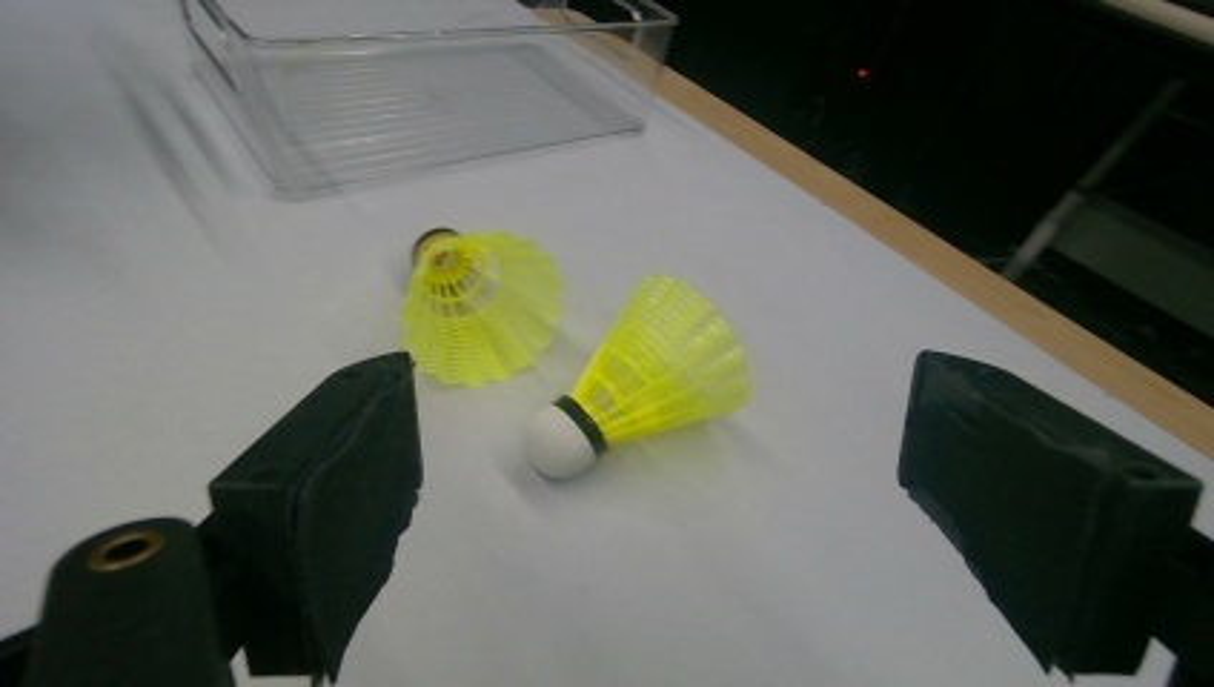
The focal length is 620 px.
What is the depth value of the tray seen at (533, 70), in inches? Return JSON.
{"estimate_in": 14}
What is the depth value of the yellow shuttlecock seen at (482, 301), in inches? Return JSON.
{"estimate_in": 11}
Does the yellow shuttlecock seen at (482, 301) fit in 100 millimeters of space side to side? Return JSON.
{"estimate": true}
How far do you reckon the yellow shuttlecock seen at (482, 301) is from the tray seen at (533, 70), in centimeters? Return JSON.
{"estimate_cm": 16}
